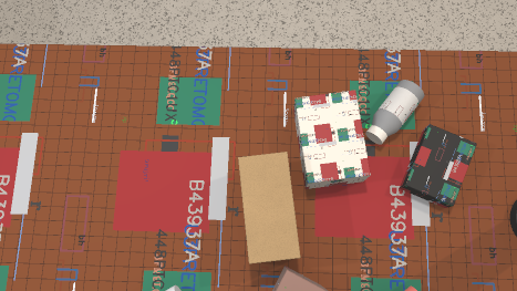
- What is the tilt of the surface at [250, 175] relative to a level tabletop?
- ~0 deg
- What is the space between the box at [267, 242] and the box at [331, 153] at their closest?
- ~2.4 cm
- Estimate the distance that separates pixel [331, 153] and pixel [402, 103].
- ~13.6 cm
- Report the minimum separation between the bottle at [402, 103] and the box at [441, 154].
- ~3.1 cm
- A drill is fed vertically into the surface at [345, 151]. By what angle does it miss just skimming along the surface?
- ~90 deg
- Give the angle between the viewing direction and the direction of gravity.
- ~15 deg
